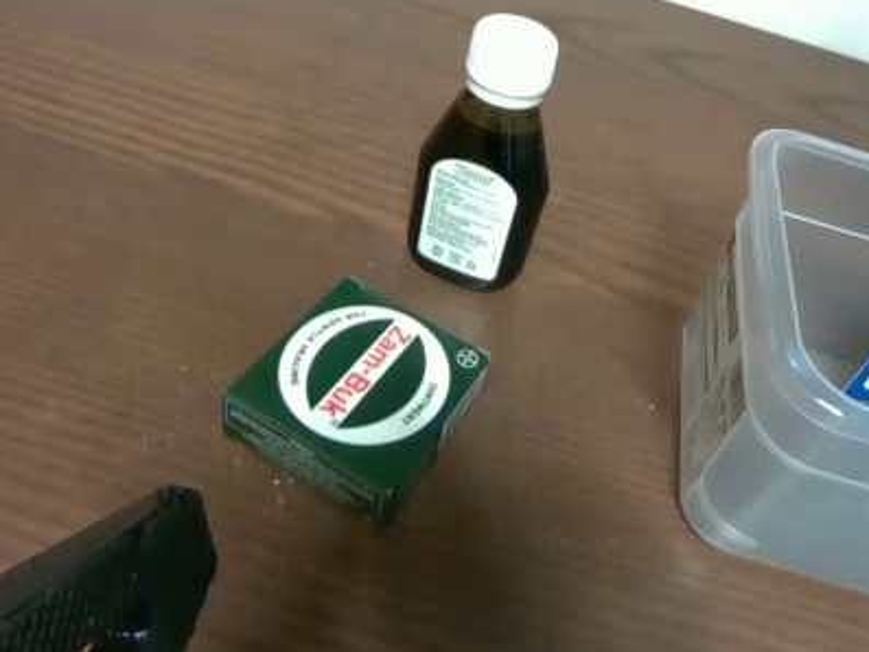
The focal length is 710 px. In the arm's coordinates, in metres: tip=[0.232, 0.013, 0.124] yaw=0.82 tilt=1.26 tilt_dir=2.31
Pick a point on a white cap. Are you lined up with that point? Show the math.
White cap: pixel (513, 51)
Where the gripper would land if lowered straight down: below the picture
Gap right in the picture ≈ -0.001 m
Gap up in the picture ≈ 0.180 m
Picture right, in the arm's axes = (cos(yaw), sin(yaw)) = (cos(0.82), sin(0.82)) = (0.682, 0.731)
Picture up, in the arm's axes = (-sin(yaw), cos(yaw)) = (-0.731, 0.682)
Move = gap right · picture right + gap up · picture up = -0.001 · (0.682, 0.731) + 0.180 · (-0.731, 0.682) = (-0.132, 0.122) m
Goal = tip + move = (0.232, 0.013) + (-0.132, 0.122) = (0.100, 0.135) m
Distance to move = √((-0.132)² + 0.122²) = 0.180 m
Lined up (within 0.02 m)? 0.180 ≥ 0.02, so no
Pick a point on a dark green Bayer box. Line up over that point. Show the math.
Dark green Bayer box: pixel (346, 405)
Where the gripper would land if lowered straight down: below the picture
Gap right in the picture ≈ -0.032 m
Gap up in the picture ≈ 0.087 m
Picture right, in the arm's axes = (cos(yaw), sin(yaw)) = (cos(0.82), sin(0.82)) = (0.682, 0.731)
Picture up, in the arm's axes = (-sin(yaw), cos(yaw)) = (-0.731, 0.682)
Move = gap right · picture right + gap up · picture up = -0.032 · (0.682, 0.731) + 0.087 · (-0.731, 0.682) = (-0.085, 0.036) m
Goal = tip + move = (0.232, 0.013) + (-0.085, 0.036) = (0.147, 0.049) m
Distance to move = √((-0.085)² + 0.036²) = 0.092 m
Already lined up (within 0.02 m)? 0.092 ≥ 0.02, so no
